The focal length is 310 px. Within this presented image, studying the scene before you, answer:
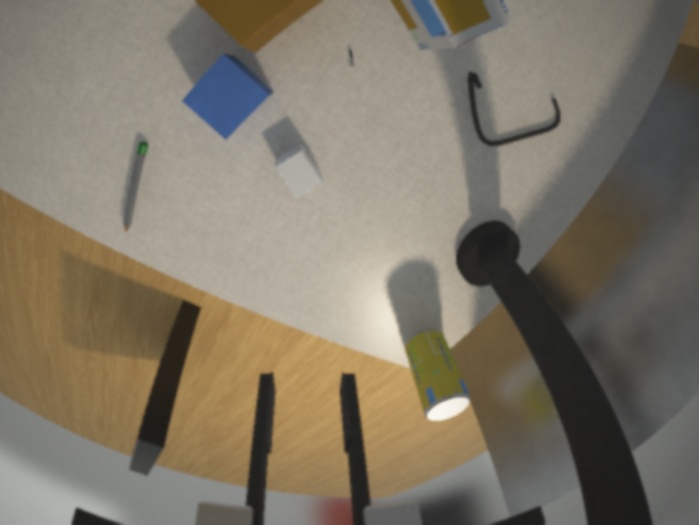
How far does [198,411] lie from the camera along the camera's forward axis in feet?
7.099

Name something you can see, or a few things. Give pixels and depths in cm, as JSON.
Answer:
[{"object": "can", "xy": [436, 375], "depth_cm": 38.8}, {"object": "box", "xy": [450, 21], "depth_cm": 17.2}, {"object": "pencil", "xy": [134, 184], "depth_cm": 25.8}, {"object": "block", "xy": [299, 171], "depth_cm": 27.0}]

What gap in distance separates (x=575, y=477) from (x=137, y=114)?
0.735 metres

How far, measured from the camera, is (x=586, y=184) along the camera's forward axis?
350 millimetres

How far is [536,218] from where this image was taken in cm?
36.9

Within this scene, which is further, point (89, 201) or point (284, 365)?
point (284, 365)

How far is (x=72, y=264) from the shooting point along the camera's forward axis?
1243 millimetres

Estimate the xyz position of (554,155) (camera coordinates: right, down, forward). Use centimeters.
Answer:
(25.7, -13.0, 31.9)

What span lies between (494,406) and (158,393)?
1.196m

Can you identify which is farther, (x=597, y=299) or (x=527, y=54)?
(x=597, y=299)

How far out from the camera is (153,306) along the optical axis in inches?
58.60

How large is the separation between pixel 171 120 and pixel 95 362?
242.2 cm

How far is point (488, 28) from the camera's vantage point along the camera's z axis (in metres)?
0.176

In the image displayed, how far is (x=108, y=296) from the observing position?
1.402 meters

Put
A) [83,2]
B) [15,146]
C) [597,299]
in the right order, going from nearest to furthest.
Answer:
[83,2] < [15,146] < [597,299]

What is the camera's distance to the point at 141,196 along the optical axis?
0.276 m

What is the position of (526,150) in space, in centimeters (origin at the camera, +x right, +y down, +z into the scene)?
(20.9, -12.7, 31.2)

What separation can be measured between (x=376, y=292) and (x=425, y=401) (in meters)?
0.160
